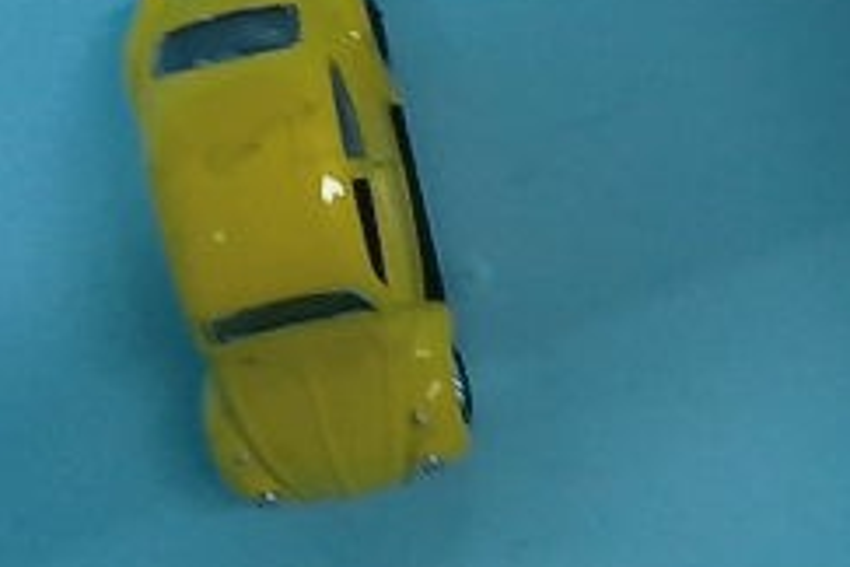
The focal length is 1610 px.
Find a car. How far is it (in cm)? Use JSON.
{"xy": [267, 99], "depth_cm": 28.3}
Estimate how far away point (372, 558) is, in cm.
30.9
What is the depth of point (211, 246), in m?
0.28
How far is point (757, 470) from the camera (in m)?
0.30
